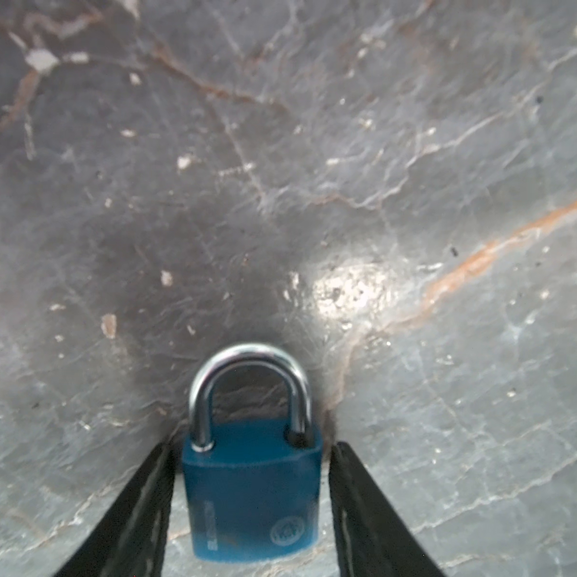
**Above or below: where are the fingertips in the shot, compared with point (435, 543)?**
above

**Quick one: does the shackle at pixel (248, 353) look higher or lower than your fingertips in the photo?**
higher

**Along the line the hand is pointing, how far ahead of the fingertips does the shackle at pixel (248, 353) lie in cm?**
0.5 centimeters

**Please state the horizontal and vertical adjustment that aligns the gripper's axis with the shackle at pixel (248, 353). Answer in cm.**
0.1 centimeters right, 3.4 centimeters up

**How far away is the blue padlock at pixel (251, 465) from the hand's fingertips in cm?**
1.6 centimeters

